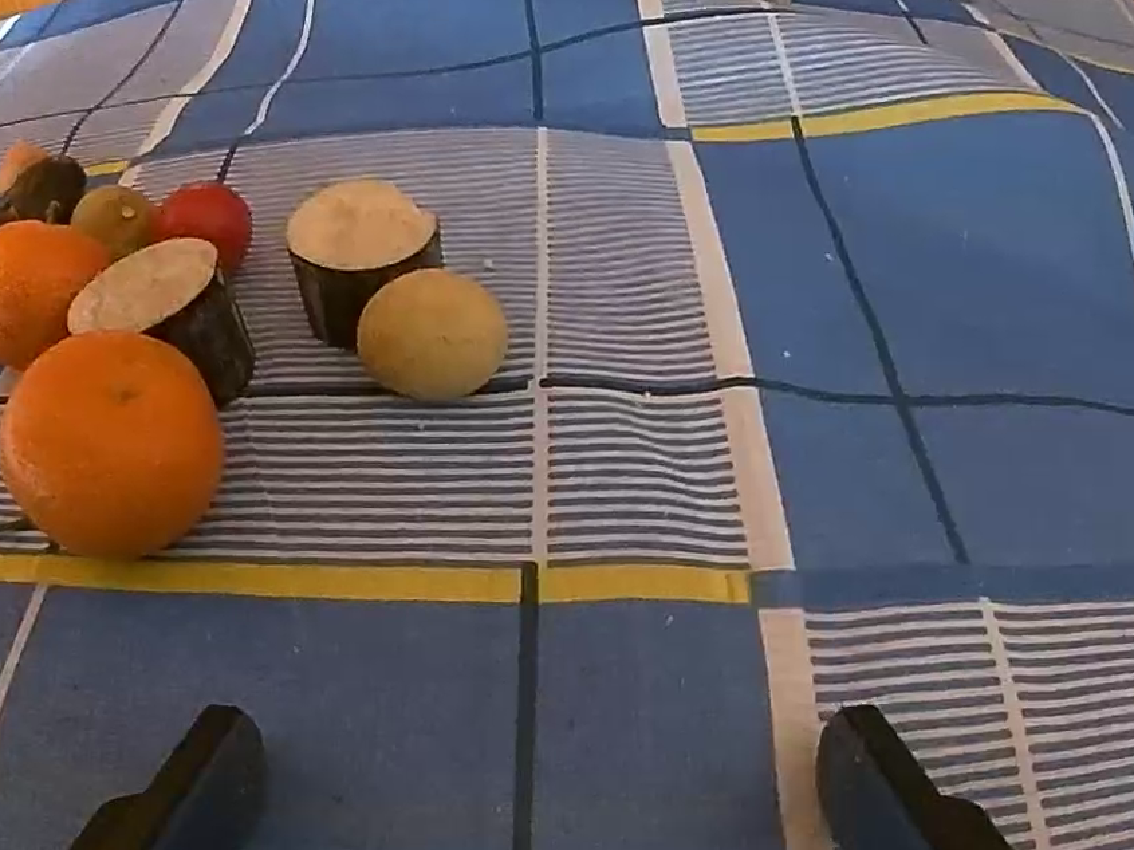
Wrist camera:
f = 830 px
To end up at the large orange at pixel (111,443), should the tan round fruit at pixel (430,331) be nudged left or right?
left
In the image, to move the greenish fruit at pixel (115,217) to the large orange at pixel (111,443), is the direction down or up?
down
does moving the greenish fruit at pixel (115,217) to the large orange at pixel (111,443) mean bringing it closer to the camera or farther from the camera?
closer
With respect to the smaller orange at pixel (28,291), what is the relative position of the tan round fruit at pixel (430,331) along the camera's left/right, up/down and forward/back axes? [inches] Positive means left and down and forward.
(-3.5, +0.5, +0.0)
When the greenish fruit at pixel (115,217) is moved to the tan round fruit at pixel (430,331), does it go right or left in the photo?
right
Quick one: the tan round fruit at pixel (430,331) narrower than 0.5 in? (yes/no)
no
